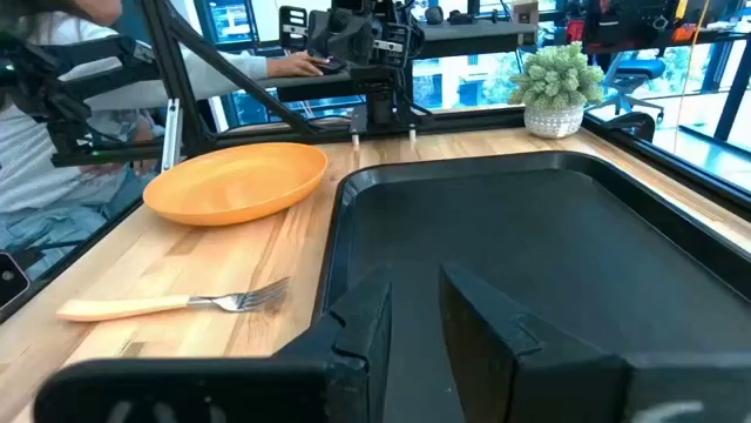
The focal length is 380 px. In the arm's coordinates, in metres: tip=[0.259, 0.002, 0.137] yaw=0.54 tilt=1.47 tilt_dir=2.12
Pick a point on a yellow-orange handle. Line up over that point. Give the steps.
Yellow-orange handle: pixel (79, 310)
Where the gripper would land: below the picture
Offset right in the picture ≈ -0.291 m
Offset up in the picture ≈ 0.170 m
Picture right, in the arm's axes = (cos(yaw), sin(yaw)) = (cos(0.54), sin(0.54)) = (0.858, 0.514)
Picture up, in the arm's axes = (-sin(yaw), cos(yaw)) = (-0.514, 0.858)
Move = offset right · picture right + offset up · picture up = -0.291 · (0.858, 0.514) + 0.170 · (-0.514, 0.858) = (-0.337, -0.004) m
New position = tip + move = (0.259, 0.002) + (-0.337, -0.004) = (-0.078, -0.002) m
Length of the move = √((-0.337)² + (-0.004)²) = 0.337 m
Lined up before the move (within 0.02 m)? 0.337 ≥ 0.02, so no
